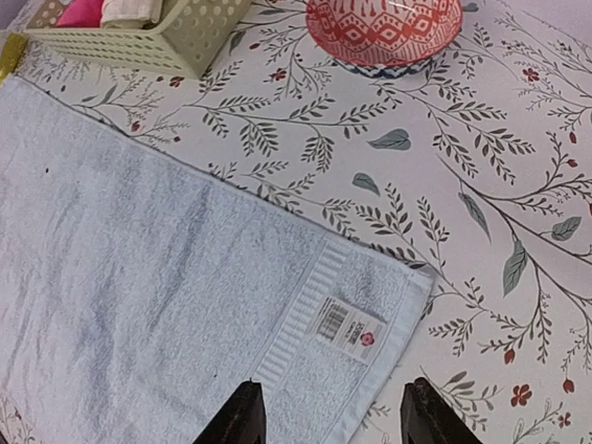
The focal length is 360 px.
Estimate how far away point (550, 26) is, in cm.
26.9
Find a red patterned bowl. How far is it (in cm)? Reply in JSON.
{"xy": [383, 19], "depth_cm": 27.7}
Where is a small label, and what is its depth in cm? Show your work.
Pixel: (341, 325)
Edges: (318, 314), (378, 345)
Apparent size = sqrt((378 - 318)**2 + (345 - 314)**2) = 68 px
True size ~ 4.6 cm
Distance from the camera = focal length * true size / apparent size = 360 * 4.6 / 68 = 24.4 cm
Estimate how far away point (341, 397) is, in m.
0.221
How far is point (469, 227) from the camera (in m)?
0.237
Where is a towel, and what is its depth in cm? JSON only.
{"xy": [134, 0], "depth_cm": 30.6}
